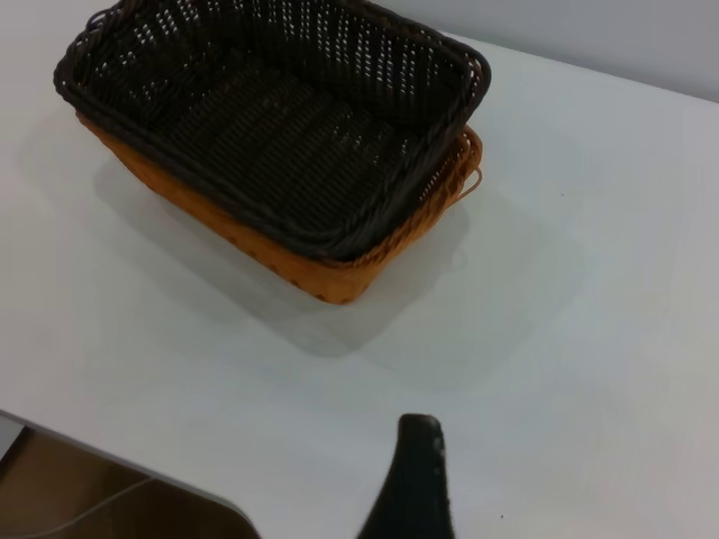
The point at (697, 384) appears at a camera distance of 53.7 centimeters.
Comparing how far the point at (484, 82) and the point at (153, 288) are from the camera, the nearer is the point at (484, 82).
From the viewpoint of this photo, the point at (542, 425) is 51.4 centimeters away.
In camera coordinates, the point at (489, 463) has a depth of 10.3 centimeters.
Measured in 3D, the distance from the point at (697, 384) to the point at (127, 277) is 46.7 centimeters.
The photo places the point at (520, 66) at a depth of 75.1 centimeters.
